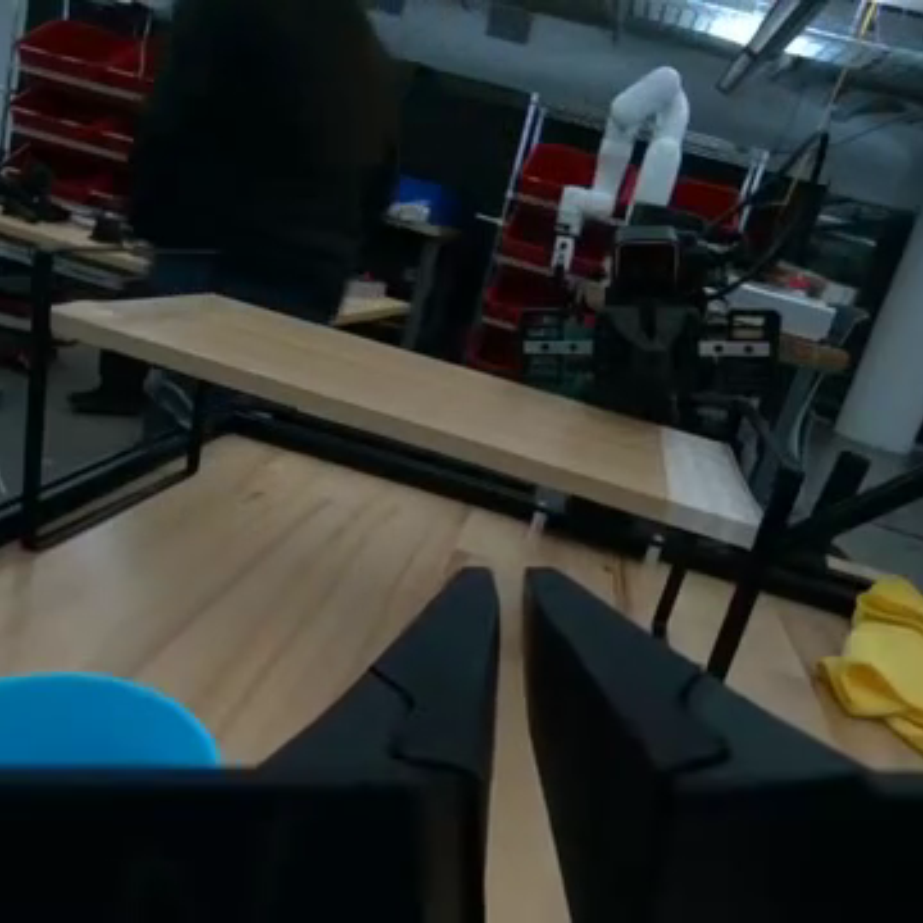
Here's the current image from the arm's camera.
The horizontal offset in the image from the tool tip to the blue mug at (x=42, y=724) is 13.1 cm to the left.
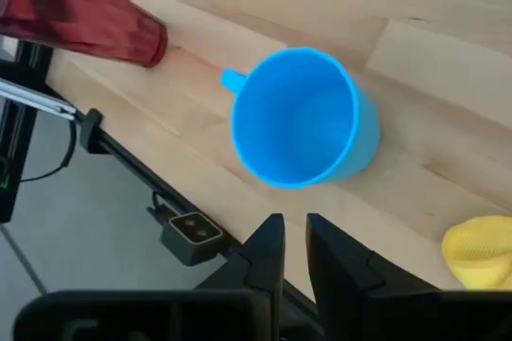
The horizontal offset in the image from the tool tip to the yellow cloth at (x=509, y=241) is 14.8 cm to the right.
